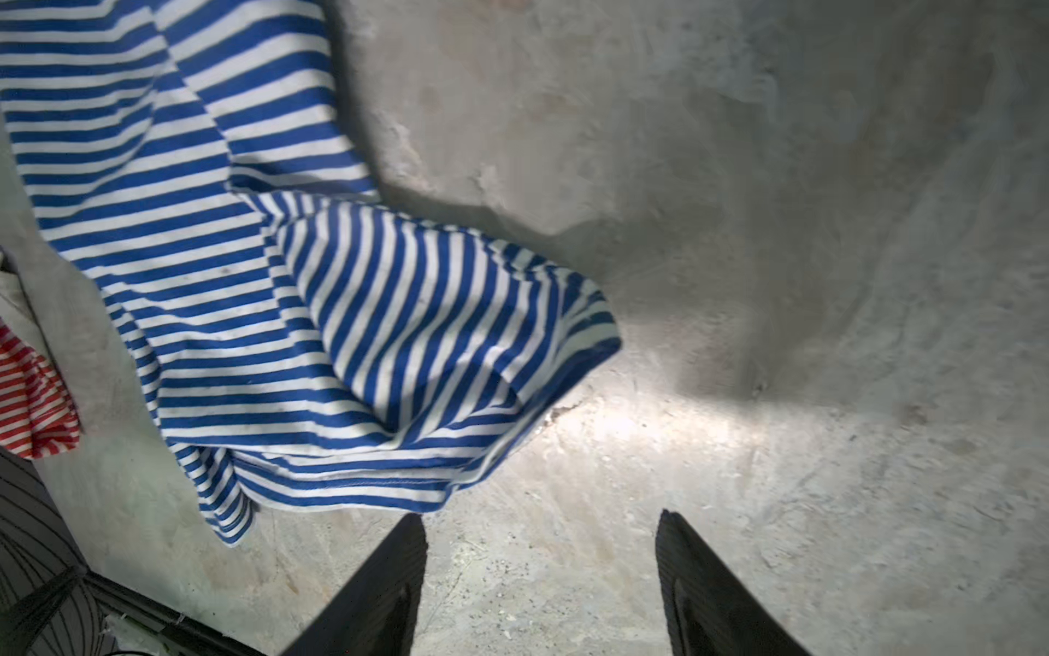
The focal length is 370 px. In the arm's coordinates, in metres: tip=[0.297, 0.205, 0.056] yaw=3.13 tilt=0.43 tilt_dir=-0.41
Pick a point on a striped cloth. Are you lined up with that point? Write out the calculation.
Striped cloth: pixel (355, 347)
Going straight down, the gripper lands at: (586, 426)
Offset right in the picture ~ -0.090 m
Offset up in the picture ~ 0.024 m
Picture right, in the arm's axes = (cos(yaw), sin(yaw)) = (cos(3.13), sin(3.13)) = (-1.000, 0.012)
Picture up, in the arm's axes = (-sin(yaw), cos(yaw)) = (-0.012, -1.000)
Move = offset right * picture right + offset up * picture up = -0.090 * (-1.000, 0.012) + 0.024 * (-0.012, -1.000) = (0.090, -0.025) m
Target = tip + move = (0.297, 0.205) + (0.090, -0.025) = (0.387, 0.180) m
Length of the move = sqrt(0.090**2 + (-0.025)**2) = 0.093 m
Lined up (within 0.02 m)? 0.093 >= 0.02, so no
